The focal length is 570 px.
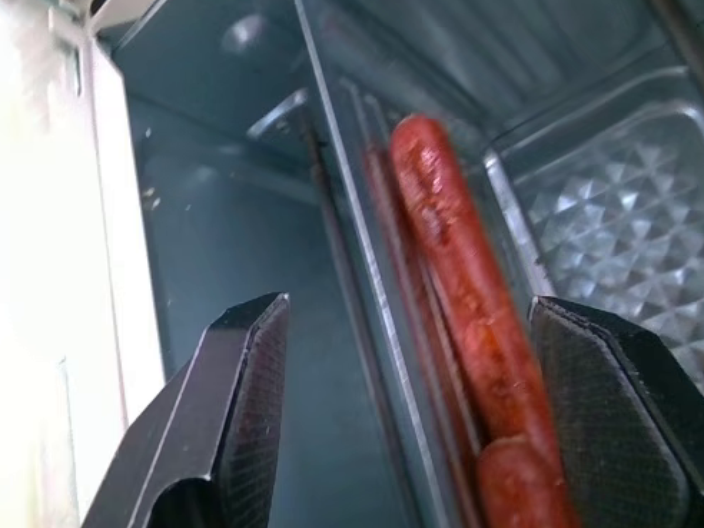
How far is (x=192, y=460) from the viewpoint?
0.06m

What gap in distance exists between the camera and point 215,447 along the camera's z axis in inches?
2.40

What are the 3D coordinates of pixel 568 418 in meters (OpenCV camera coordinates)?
(0.033, 0.023, 0.086)

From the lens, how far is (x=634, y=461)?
0.07 metres

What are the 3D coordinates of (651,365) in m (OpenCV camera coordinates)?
(0.038, 0.013, 0.072)

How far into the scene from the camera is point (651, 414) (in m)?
0.07

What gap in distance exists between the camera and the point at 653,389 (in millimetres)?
69

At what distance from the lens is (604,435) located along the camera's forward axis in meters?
0.07

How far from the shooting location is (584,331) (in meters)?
0.08

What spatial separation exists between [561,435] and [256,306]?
54 millimetres

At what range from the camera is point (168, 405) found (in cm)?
6.7

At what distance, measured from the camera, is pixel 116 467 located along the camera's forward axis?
61 mm

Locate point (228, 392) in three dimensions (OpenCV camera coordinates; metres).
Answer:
(-0.015, 0.015, 0.067)
